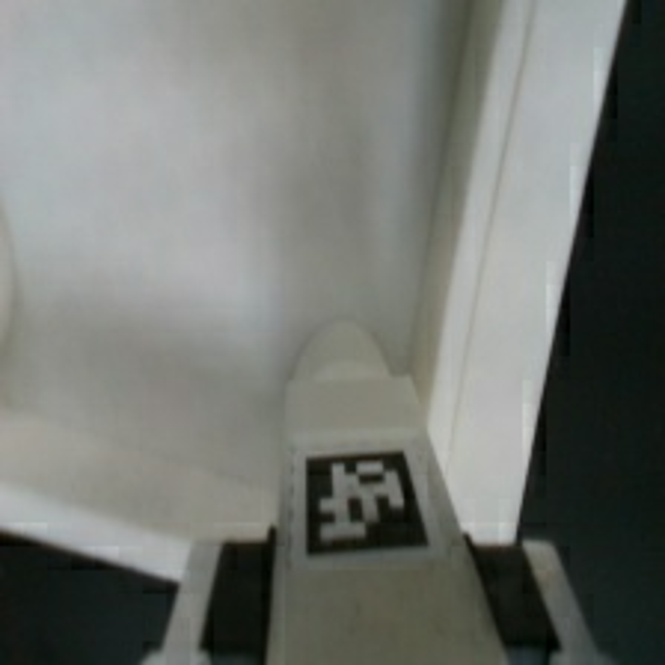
Q: Less than 20 cm from the camera: is that where the dark counter at 618,328 is? (Y/N)
A: Y.
Q: I'm checking: the point at 589,497 further than 10 cm from the camera? (Y/N)
A: Y.
Q: does the white slab at 209,268 exceed 8 cm in distance from the camera
(Y/N)
A: Y.
Q: how far away is the point at 354,348 from the camera in this shot
A: 14.1 cm.
